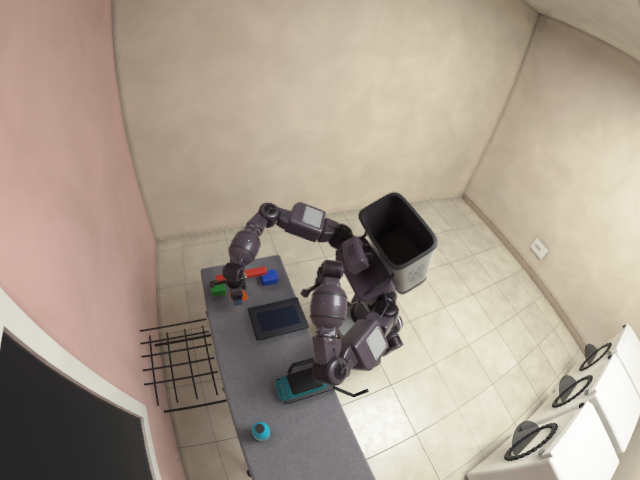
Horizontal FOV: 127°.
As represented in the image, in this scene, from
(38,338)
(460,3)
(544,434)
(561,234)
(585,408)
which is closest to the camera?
(38,338)

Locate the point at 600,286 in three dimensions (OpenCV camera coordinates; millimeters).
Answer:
(3162, 524, 2130)

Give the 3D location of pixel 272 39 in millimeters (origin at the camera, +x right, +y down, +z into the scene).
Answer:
(-340, -1435, 1704)

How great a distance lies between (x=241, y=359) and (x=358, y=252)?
690 millimetres

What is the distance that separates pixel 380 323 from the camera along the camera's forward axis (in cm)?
106.9

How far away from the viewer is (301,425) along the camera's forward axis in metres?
1.00

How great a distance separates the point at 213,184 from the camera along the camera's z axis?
7.966 ft

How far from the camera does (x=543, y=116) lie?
2493 mm

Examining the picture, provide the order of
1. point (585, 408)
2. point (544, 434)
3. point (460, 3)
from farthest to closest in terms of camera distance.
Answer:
point (460, 3)
point (544, 434)
point (585, 408)

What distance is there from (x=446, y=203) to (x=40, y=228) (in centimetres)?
426.0

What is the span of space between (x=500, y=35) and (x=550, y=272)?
286.5cm

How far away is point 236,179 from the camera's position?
249.0cm

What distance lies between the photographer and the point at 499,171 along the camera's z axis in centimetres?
332.4

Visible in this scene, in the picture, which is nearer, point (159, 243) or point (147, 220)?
point (147, 220)

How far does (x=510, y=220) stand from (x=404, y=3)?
9.709 ft

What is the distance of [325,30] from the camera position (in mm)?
1773

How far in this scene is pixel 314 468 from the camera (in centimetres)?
88.0

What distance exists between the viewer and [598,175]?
2.01 metres

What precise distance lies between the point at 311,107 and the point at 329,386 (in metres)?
2.07

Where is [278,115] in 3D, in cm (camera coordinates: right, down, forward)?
(-33.8, -101.5, 219.1)

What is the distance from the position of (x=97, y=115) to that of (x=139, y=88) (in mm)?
569

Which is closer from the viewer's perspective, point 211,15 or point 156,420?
point 156,420

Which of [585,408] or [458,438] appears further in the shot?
[458,438]
